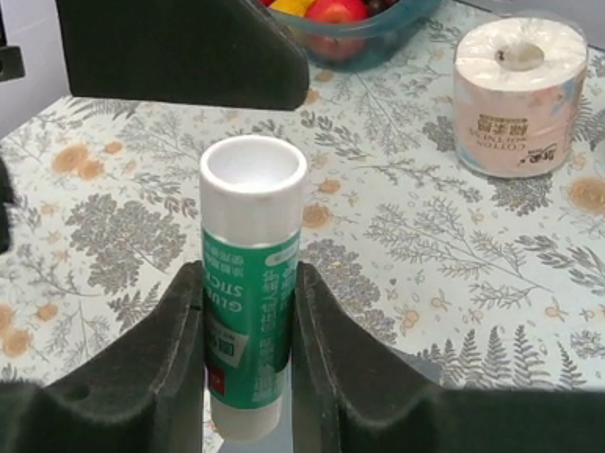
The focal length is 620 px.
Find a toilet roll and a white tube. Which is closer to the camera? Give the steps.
Toilet roll: pixel (521, 65), depth ≈ 52.0 cm
White tube: pixel (253, 176), depth ≈ 11.0 cm
Compare the depths: 11.0 < 52.0
Answer: white tube
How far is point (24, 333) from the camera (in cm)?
59.0
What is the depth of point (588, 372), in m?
0.451
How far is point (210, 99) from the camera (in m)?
0.150
